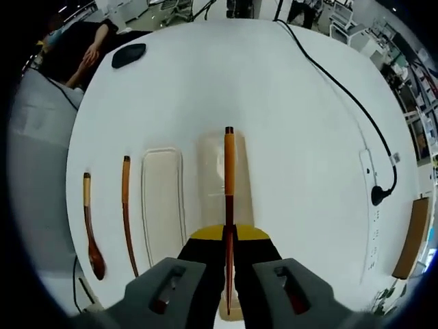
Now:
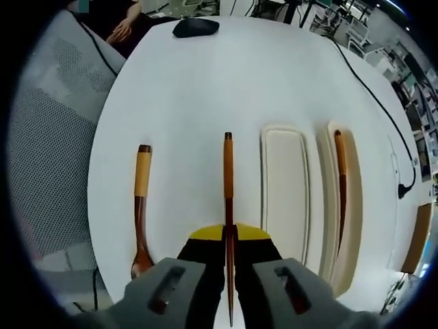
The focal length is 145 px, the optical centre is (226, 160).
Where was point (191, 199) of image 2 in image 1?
[107, 207]
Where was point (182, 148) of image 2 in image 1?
[102, 172]
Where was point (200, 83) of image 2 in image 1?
[116, 117]
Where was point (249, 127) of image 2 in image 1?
[137, 152]
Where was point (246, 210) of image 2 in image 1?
[133, 218]
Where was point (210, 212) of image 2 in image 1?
[116, 216]
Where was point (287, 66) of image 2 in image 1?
[194, 73]
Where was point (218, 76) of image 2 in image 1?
[128, 107]
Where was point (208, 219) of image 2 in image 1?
[115, 221]
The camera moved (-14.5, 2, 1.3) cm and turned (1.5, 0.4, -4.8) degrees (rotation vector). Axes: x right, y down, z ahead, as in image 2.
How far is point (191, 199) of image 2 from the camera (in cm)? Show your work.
Same point in image 1: (107, 207)
Lens distortion: too large to triangulate
Estimated depth ≈ 13.3 cm
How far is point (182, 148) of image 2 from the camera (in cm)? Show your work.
Same point in image 1: (102, 172)
Lens distortion: too large to triangulate
Estimated depth ≈ 14.6 cm
